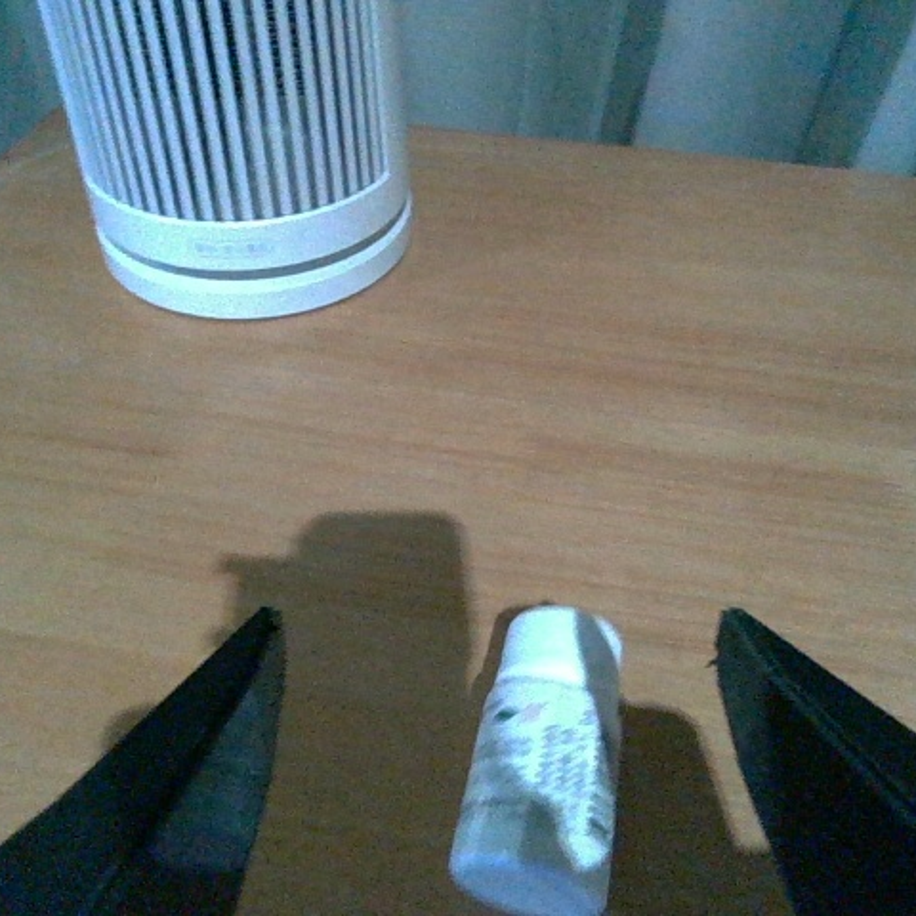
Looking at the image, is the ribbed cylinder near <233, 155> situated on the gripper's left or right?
I'd say left.
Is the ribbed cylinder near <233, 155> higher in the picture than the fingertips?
Yes.
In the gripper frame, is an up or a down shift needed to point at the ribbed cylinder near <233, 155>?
Go up.
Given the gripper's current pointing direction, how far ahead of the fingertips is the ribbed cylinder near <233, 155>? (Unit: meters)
Estimated 0.179 meters.
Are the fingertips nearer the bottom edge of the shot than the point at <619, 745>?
No.
